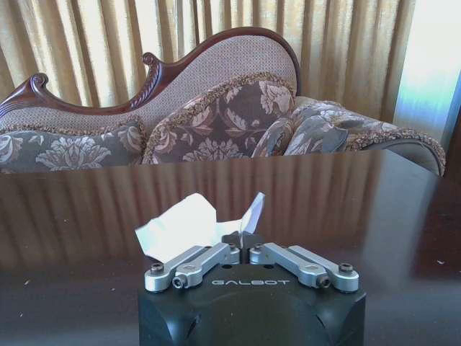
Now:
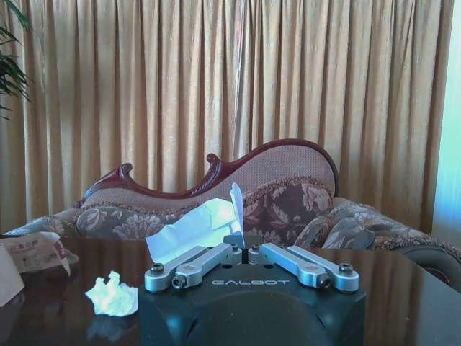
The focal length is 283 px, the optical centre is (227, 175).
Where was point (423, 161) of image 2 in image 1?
[388, 50]
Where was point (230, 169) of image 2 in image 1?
[174, 71]
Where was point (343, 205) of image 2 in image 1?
[306, 103]
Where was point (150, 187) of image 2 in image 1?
[79, 103]
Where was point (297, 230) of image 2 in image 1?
[256, 136]
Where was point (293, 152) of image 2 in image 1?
[248, 44]
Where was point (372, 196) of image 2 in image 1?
[333, 92]
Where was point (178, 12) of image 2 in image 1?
out of view
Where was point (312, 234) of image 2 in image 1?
[273, 139]
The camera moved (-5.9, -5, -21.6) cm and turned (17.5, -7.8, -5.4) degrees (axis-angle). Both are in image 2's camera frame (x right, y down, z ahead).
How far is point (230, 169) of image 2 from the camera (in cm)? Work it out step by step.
In image 1: (174, 71)
Lens distortion: small
Corrected for the turn = (174, 71) rotated by (-17.5, 7.8, 5.4) degrees = (221, 160)
Parallax in x = 221 − 230 = -9 px, too small to triangulate
Depth ≈ 183.7 cm
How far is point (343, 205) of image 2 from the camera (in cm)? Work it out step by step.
In image 1: (306, 103)
Lens distortion: small
Corrected for the turn = (306, 103) rotated by (-17.5, 7.8, 5.4) degrees = (349, 199)
Parallax in x = 349 − 343 = 6 px, too small to triangulate
Depth ≈ 154.7 cm
